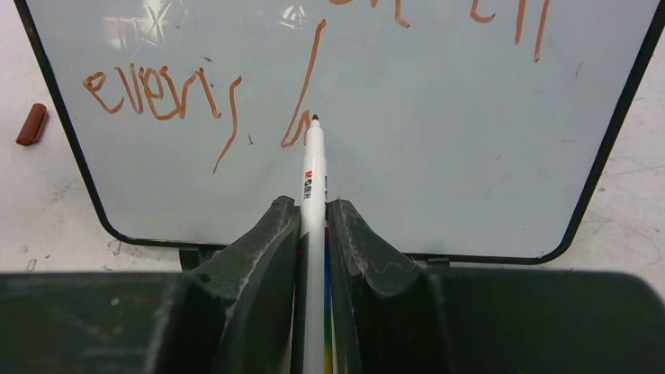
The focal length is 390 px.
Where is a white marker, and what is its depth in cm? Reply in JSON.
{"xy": [309, 351], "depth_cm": 9.4}
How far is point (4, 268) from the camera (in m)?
0.276
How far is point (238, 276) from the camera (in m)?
0.074
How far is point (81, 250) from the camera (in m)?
0.282
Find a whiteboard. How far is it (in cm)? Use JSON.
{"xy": [457, 49], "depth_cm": 17.6}
